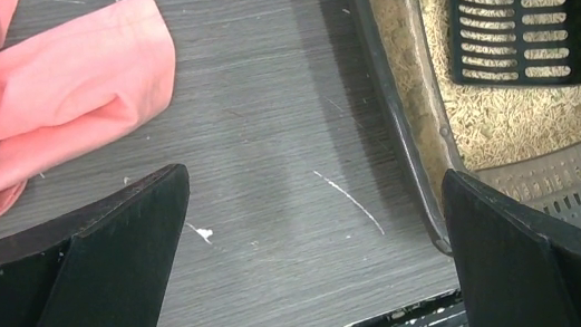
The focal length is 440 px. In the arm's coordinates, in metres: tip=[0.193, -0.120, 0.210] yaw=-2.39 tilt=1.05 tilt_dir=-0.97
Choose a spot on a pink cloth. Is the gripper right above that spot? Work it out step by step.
Pink cloth: at (64, 93)
Spot straight below the gripper: (251, 183)
Error right in the image ≈ -0.129 m
Error up in the image ≈ 0.056 m
Image right, in the arm's axes = (cos(yaw), sin(yaw)) = (cos(-2.39), sin(-2.39)) = (-0.731, -0.683)
Image up, in the arm's axes = (-sin(yaw), cos(yaw)) = (0.683, -0.731)
Move = error right · image right + error up · image up = -0.129 · (-0.731, -0.683) + 0.056 · (0.683, -0.731) = (0.133, 0.047) m
New position = tip + move = (0.193, -0.120) + (0.133, 0.047) = (0.326, -0.073) m
Length of the move = √(0.133² + 0.047²) = 0.141 m
Lined up (within 0.02 m)? 0.141 ≥ 0.02, so no
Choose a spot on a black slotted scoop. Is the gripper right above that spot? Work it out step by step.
Black slotted scoop: at (524, 28)
Spot straight below the gripper: (251, 183)
Error right in the image ≈ 0.226 m
Error up in the image ≈ 0.136 m
Image right, in the arm's axes = (cos(yaw), sin(yaw)) = (cos(-2.39), sin(-2.39)) = (-0.731, -0.683)
Image up, in the arm's axes = (-sin(yaw), cos(yaw)) = (0.683, -0.731)
Move = error right · image right + error up · image up = 0.226 · (-0.731, -0.683) + 0.136 · (0.683, -0.731) = (-0.072, -0.254) m
New position = tip + move = (0.193, -0.120) + (-0.072, -0.254) = (0.121, -0.374) m
Length of the move = √((-0.072)² + (-0.254)²) = 0.264 m
Lined up (within 0.02 m)? 0.264 ≥ 0.02, so no
